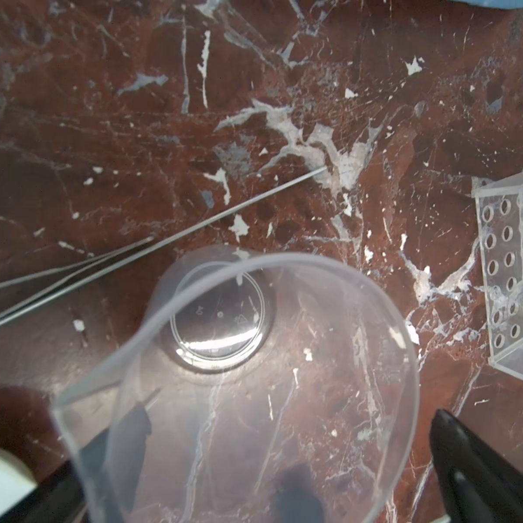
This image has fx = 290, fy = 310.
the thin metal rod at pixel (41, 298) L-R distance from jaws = 10.2 cm left
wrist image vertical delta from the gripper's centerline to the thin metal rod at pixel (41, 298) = 1.8 cm up
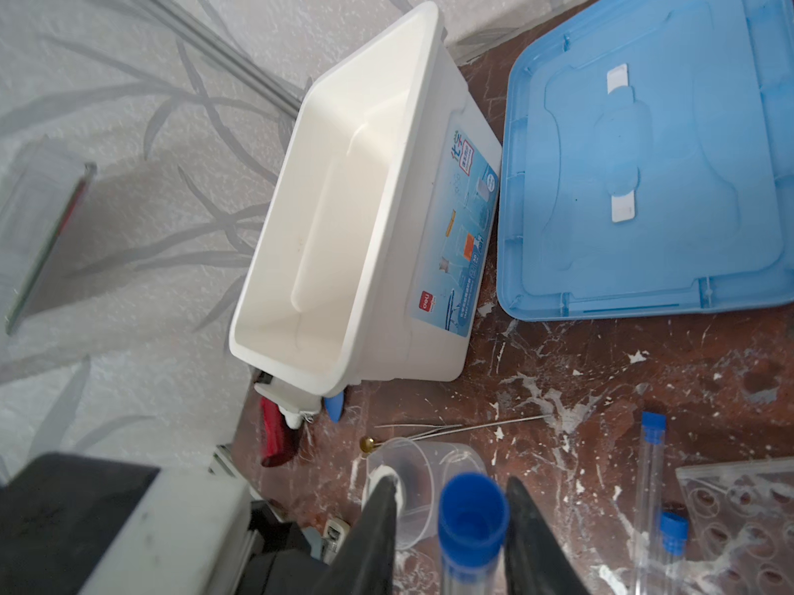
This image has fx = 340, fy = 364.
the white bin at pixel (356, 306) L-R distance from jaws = 6.1 cm left
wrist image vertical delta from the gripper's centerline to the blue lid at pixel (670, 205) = 2.7 cm up
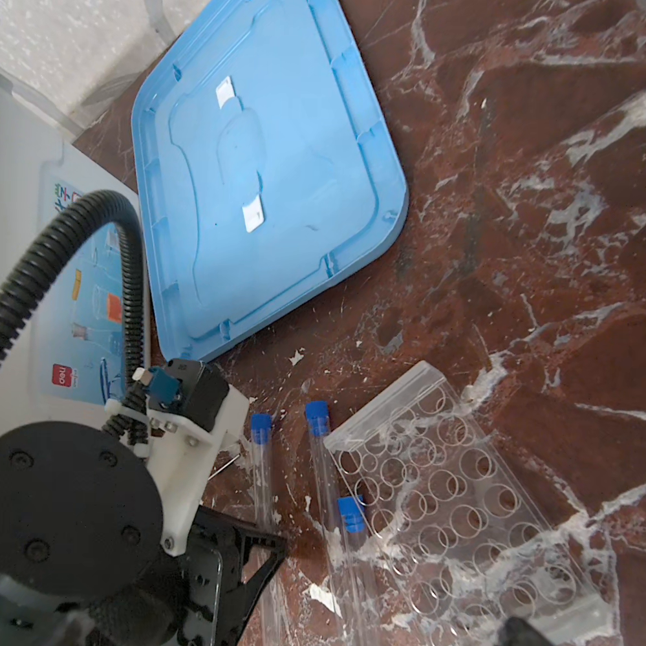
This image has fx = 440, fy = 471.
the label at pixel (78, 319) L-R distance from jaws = 16.6 cm left
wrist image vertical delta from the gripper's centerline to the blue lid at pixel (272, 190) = 6.0 cm up
